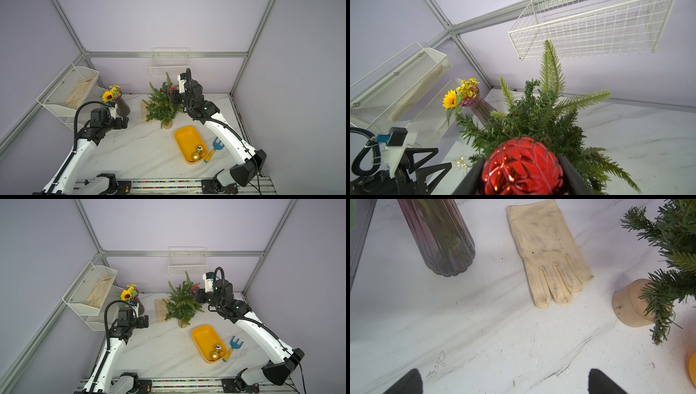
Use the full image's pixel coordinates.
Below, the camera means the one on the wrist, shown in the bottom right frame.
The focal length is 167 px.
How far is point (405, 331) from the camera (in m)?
0.302
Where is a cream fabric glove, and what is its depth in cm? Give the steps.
Location: (548, 250)
Opposite edges: (535, 203), (568, 303)
Span in the image = √((568 - 535)² + (303 - 203)²) = 105 px
Physical span ≈ 24.6 cm
Depth = focal length · physical span / span in the image = 167 · 24.6 / 105 = 39.1 cm
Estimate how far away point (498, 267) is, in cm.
35.8
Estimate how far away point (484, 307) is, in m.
0.325
